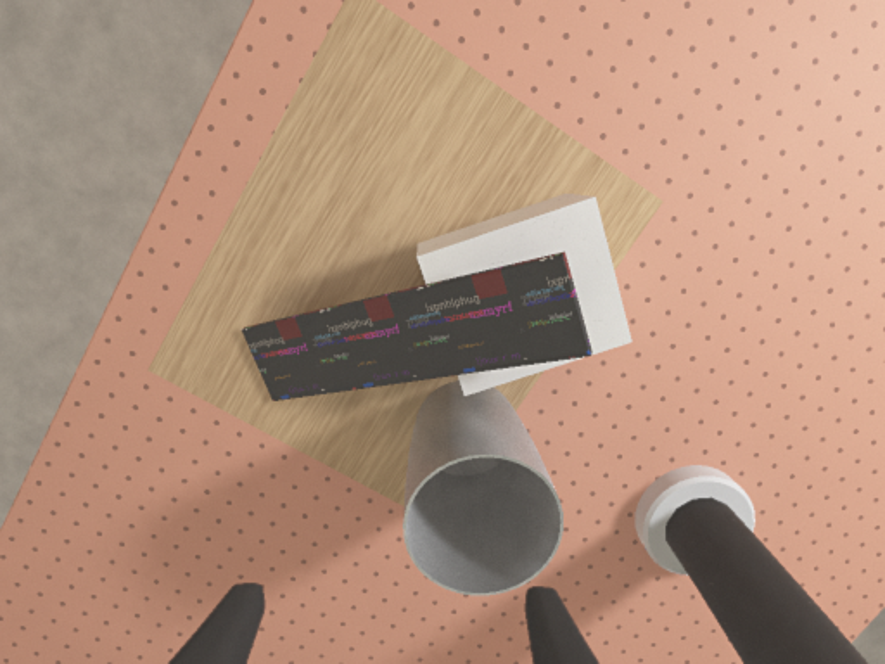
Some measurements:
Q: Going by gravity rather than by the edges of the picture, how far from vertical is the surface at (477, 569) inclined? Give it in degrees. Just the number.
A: 0
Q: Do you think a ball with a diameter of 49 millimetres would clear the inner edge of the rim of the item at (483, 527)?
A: Yes
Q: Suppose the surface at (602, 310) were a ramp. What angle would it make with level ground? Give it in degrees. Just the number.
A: 0
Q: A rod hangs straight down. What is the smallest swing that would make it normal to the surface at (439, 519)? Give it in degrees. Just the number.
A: 88
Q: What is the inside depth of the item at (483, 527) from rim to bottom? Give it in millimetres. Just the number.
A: 125
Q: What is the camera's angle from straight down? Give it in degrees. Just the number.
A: 15
